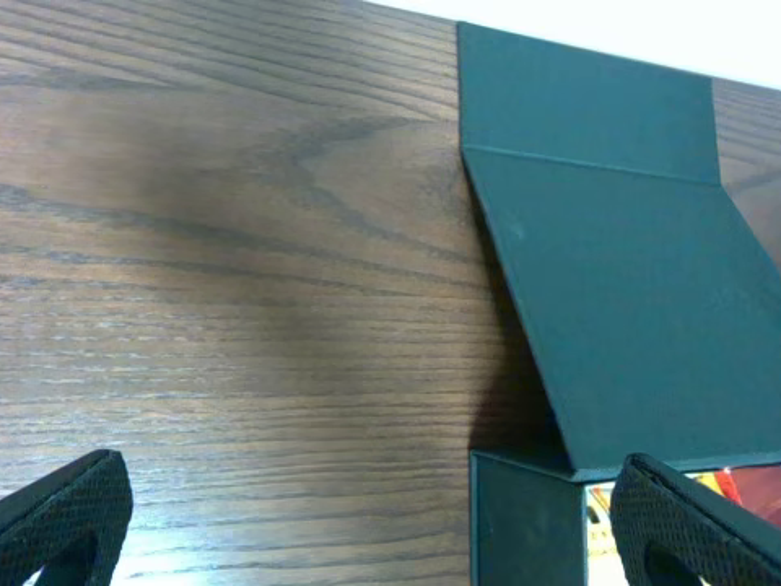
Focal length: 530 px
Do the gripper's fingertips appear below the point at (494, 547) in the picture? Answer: no
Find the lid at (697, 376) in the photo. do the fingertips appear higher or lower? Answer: lower
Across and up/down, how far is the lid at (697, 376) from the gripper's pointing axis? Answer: right by 15cm and down by 7cm
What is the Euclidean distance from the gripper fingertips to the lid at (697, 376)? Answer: 21cm
